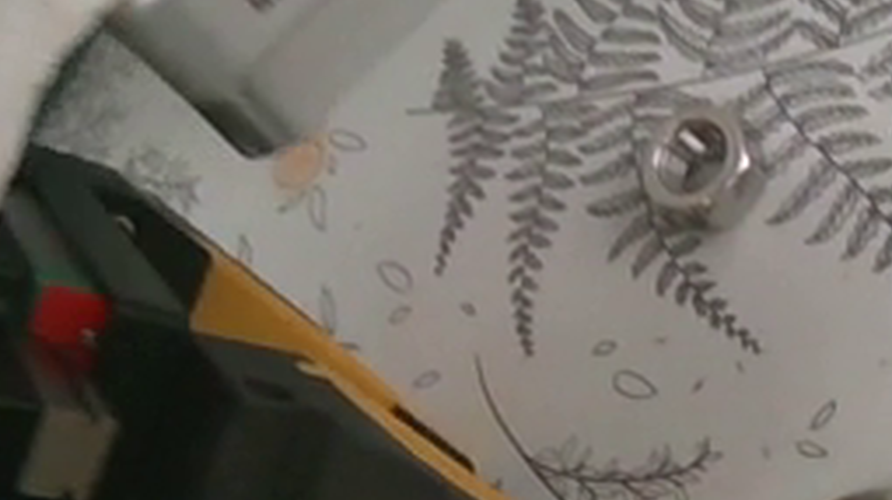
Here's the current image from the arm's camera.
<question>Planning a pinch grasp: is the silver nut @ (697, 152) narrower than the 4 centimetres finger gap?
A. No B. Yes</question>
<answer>B.</answer>
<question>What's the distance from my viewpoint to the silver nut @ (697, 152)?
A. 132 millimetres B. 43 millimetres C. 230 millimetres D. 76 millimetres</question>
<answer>C.</answer>
